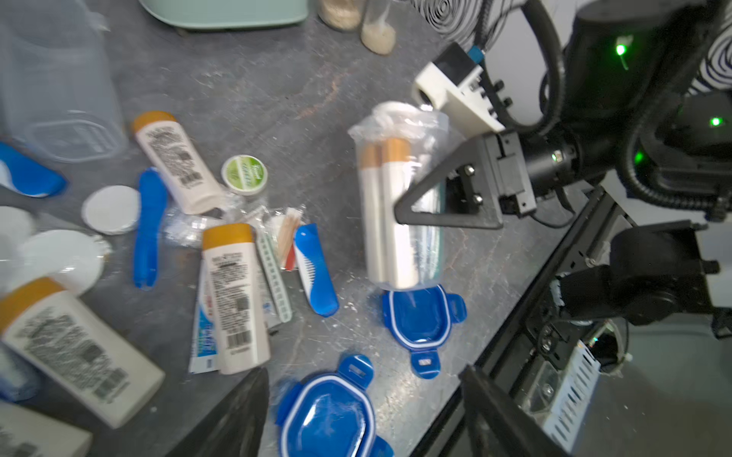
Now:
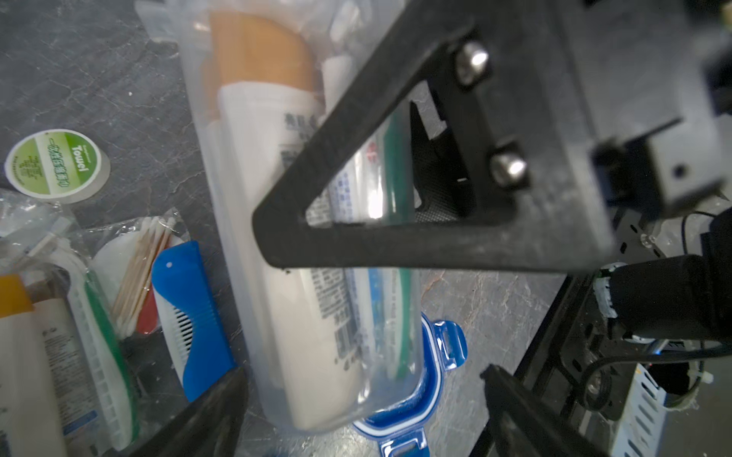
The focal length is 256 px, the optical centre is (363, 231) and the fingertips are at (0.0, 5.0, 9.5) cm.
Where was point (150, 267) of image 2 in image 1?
[291, 234]
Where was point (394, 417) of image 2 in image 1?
[420, 339]
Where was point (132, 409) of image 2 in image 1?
[289, 304]
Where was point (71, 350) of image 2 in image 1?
[261, 268]
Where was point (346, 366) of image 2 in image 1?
[415, 269]
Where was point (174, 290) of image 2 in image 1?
[305, 247]
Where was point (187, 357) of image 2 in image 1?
[311, 284]
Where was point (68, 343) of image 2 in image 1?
[260, 264]
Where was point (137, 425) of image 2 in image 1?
[293, 312]
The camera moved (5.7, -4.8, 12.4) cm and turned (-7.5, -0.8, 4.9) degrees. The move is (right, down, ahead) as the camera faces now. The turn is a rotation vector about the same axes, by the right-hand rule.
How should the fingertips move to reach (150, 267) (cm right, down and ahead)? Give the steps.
Same point in image 1: (291, 234)
Lens distortion: small
Without the rotation = (291, 234) rotated by (7.5, 0.8, -4.9) degrees = (294, 206)
Shift in x = 294 - 150 = 144 px
Pixels from centre = 294 - 363 = -69 px
Depth = (focal length * move right - pixels from centre * move ahead) / shift = (256 * 5.7 - (-69) * 12.4) / 144 = (1459.2 - (-855.6)) / 144 = 2314.8 / 144 = 16.1 cm
Right of the camera: about -13.4 cm
Down from the camera: about 2.1 cm
Offset = (right, down, depth) - fingertips = (-13.4, 2.1, 16.1) - (0.0, 5.0, 9.5) = (-13.4, -2.9, 6.6) cm
Between the fingers? no
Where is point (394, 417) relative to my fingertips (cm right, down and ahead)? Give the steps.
Same point in image 1: (420, 339)
Lens distortion: small
Without the rotation = (420, 339) rotated by (7.5, 0.8, -4.9) degrees = (428, 297)
Shift in y = 297 - 417 = -120 px
Pixels from centre = 297 - 231 = 66 px
Depth = (focal length * move down - pixels from centre * move ahead) / shift = (256 * (-4.8) - 66 * 12.4) / (-120) = (-1228.8 - 818.4) / (-120) = -2047.2 / (-120) = 17.1 cm
Right of the camera: about 2.0 cm
Down from the camera: about 11.7 cm
Offset = (right, down, depth) - fingertips = (2.0, 11.7, 17.1) - (0.0, 5.0, 9.5) = (2.0, 6.7, 7.6) cm
Between the fingers? no
